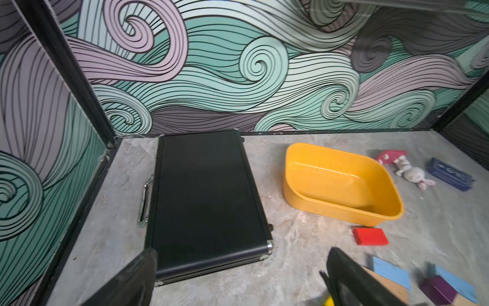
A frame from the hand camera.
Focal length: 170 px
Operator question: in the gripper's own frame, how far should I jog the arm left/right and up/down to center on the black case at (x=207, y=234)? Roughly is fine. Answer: Shift 2 inches left and 6 inches down.
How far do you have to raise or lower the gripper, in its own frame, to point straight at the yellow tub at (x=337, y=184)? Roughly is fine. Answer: Move 7 inches down.
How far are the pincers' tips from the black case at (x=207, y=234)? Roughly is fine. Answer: My estimate: 8 inches.
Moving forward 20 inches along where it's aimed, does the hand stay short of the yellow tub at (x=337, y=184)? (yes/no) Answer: No
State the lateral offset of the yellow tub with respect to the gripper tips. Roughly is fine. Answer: About 10 inches right.
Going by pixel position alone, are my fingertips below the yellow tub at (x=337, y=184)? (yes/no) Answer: Yes.
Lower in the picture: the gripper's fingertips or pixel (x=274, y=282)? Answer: In the picture, pixel (x=274, y=282) appears lower than the gripper's fingertips.
